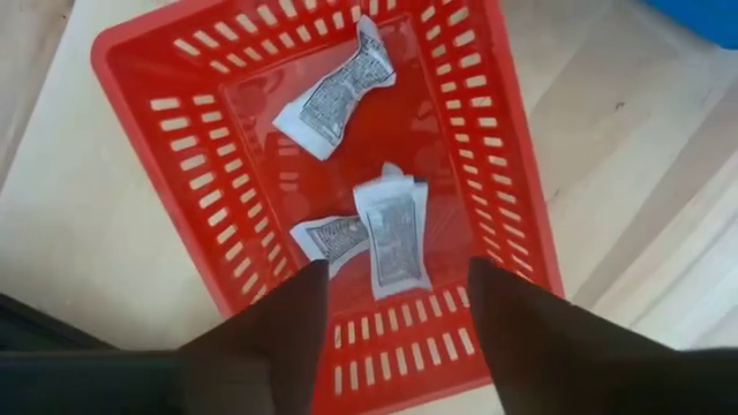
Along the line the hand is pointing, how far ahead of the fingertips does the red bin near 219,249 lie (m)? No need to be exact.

0.03 metres

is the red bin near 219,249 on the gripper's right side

no

